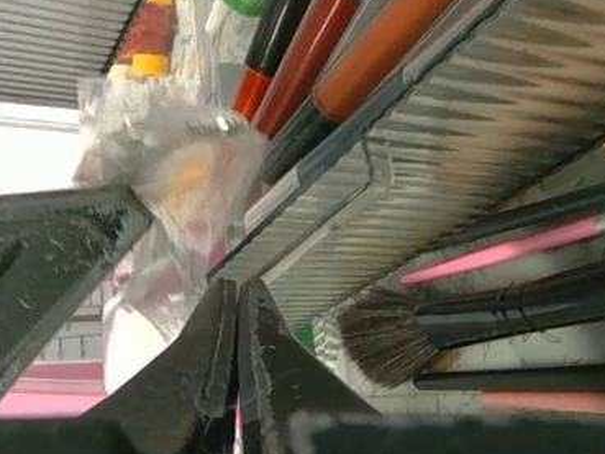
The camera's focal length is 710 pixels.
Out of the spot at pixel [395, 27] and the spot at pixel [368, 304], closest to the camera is the spot at pixel [395, 27].
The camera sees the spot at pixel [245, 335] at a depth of 10.9 cm.
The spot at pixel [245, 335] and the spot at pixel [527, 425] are 7.7 cm apart.
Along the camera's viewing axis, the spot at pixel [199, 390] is 8.6 cm out.
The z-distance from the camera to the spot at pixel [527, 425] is 3.5 cm.
